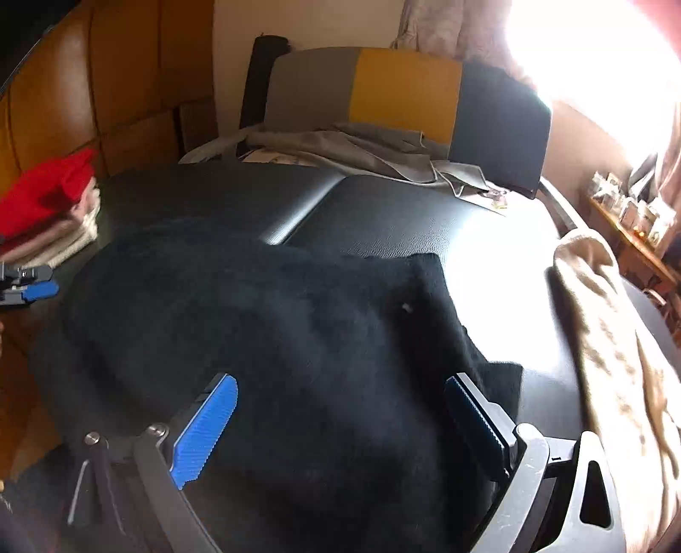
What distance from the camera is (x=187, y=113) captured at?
3.083 feet

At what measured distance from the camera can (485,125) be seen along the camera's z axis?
658mm

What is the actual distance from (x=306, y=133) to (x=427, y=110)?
1.408 ft

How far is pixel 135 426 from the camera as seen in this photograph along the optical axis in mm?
139

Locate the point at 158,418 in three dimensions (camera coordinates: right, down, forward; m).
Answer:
(-0.135, 0.090, 0.147)

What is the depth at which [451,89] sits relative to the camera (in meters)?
0.63

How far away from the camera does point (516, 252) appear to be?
1.057ft

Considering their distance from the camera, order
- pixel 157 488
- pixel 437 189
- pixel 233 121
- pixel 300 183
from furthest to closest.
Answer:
pixel 233 121
pixel 437 189
pixel 300 183
pixel 157 488

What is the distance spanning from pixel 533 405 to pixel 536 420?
0.01 metres

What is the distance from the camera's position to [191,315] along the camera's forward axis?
209 millimetres

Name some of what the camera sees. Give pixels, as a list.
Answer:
- beige patterned cloth [617, 340]
- black knit garment [298, 332]

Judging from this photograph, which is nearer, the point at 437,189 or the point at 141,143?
the point at 437,189

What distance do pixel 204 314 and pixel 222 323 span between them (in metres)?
0.02

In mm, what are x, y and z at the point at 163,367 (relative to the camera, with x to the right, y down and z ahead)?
(-144, 57, 175)

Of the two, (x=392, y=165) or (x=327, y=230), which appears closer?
(x=327, y=230)

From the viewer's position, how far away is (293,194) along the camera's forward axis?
393 millimetres

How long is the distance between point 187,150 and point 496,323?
1496 mm

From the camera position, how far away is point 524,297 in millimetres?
259
